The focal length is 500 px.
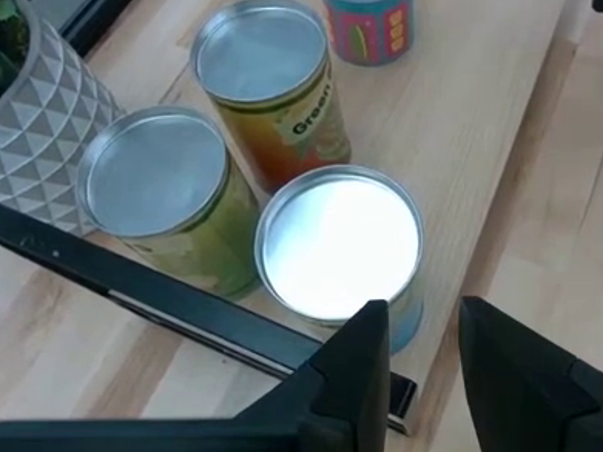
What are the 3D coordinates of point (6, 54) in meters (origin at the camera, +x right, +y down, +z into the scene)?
(-0.160, -0.094, 0.302)

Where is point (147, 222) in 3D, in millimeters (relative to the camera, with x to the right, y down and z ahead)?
(-65, -1, 226)

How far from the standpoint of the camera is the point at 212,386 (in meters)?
0.334

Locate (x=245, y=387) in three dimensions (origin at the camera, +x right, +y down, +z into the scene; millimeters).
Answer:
(-34, 104, 328)

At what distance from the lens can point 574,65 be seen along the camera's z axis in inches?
15.01

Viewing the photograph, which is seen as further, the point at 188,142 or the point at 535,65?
the point at 535,65

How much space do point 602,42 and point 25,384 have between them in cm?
50.6

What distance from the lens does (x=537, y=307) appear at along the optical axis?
309mm

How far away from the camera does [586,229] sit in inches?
12.72

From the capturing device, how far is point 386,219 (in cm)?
20.6

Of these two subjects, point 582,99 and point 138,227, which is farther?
point 582,99

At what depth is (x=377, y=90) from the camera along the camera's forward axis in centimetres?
35.5

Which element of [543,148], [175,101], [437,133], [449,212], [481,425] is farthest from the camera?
[175,101]

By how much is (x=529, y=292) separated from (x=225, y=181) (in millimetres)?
212

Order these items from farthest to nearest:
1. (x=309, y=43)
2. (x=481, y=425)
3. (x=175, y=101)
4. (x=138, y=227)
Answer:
(x=175, y=101)
(x=309, y=43)
(x=138, y=227)
(x=481, y=425)

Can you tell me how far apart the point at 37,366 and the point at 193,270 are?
0.606 feet

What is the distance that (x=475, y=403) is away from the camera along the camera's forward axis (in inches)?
3.46

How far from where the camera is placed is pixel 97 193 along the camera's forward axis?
0.241 metres

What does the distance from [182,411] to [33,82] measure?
0.214m

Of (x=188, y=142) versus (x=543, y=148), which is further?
(x=543, y=148)

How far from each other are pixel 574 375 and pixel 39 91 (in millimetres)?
324

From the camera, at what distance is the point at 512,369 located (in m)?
0.068

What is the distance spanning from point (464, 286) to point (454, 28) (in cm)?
19.4
